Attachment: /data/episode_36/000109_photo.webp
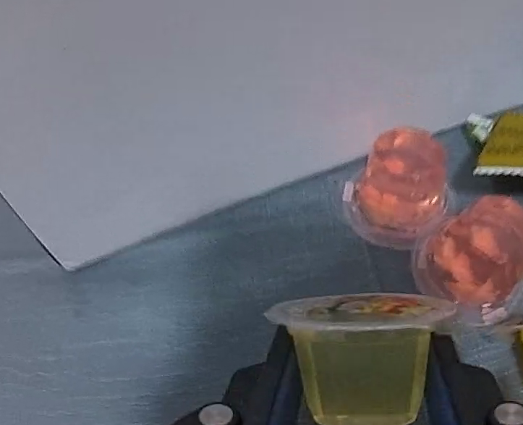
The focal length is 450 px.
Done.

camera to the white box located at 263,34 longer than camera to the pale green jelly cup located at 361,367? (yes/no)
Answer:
yes
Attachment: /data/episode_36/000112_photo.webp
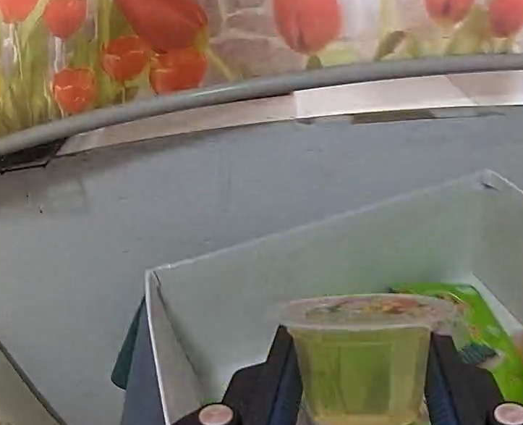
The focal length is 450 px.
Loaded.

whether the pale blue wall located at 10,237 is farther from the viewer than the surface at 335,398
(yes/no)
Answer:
yes
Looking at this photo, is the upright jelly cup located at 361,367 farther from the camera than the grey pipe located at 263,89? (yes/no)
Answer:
no
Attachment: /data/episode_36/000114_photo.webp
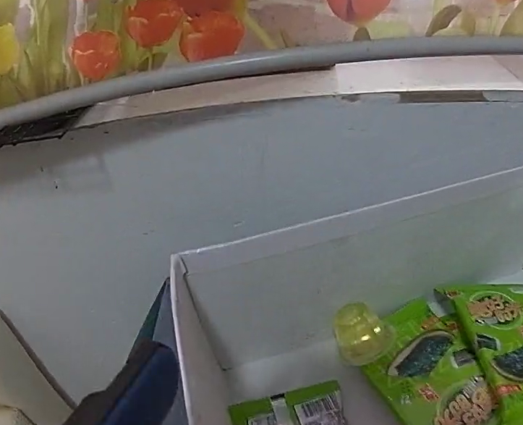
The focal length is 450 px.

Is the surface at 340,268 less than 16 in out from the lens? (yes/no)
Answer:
yes
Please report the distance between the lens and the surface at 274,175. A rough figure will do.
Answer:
It's about 18 in away.
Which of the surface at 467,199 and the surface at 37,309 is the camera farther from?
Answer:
My answer is the surface at 37,309.
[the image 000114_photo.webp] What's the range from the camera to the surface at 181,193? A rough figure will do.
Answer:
About 19 in from the camera.
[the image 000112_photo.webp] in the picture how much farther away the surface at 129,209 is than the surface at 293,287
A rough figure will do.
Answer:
7 in farther.
